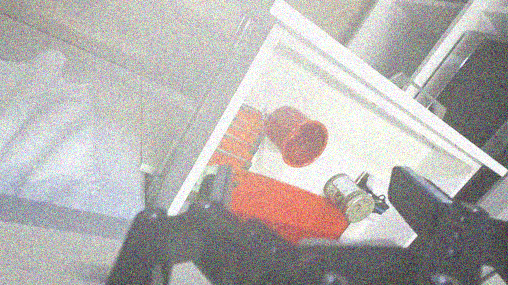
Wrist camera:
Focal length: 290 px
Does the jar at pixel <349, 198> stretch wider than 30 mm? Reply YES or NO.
YES
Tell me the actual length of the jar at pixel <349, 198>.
112 mm
